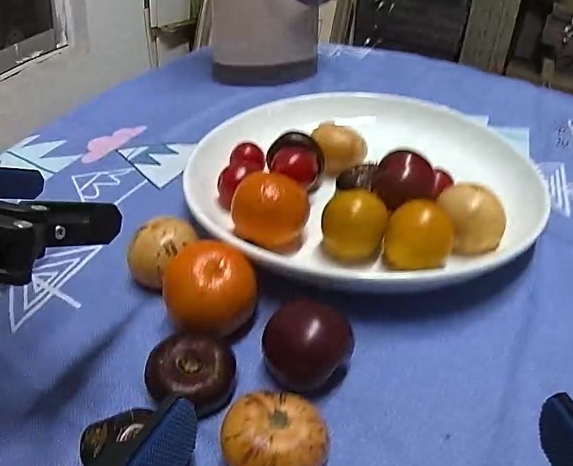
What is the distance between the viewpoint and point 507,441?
0.149 m

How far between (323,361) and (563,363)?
0.130 metres

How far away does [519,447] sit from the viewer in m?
0.145

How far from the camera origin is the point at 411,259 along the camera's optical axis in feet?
0.705

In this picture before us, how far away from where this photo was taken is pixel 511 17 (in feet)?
3.691

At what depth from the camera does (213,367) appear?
173 mm

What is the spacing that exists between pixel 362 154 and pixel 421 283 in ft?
0.462

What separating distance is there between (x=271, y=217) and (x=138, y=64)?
154.5cm

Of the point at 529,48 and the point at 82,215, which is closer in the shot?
the point at 82,215

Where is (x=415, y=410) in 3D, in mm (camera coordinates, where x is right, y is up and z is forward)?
(55, -79, 167)

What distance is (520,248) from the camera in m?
0.200

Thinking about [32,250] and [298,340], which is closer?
[32,250]

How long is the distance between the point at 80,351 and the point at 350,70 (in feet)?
1.758

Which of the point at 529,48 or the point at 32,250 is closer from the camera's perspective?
the point at 32,250

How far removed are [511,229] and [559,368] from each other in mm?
102

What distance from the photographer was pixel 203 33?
5.165 ft

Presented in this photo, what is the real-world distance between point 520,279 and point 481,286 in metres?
0.030

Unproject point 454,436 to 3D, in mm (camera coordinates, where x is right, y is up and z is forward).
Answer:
(70, -87, 155)

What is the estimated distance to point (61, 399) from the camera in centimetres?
18.1

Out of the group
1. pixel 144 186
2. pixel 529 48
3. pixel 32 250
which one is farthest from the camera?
pixel 529 48

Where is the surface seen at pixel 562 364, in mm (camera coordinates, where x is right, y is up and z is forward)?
(143, -67, 177)

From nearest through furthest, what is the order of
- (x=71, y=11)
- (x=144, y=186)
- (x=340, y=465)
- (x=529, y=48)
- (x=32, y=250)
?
(x=32, y=250)
(x=340, y=465)
(x=144, y=186)
(x=71, y=11)
(x=529, y=48)

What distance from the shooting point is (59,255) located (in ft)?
0.904
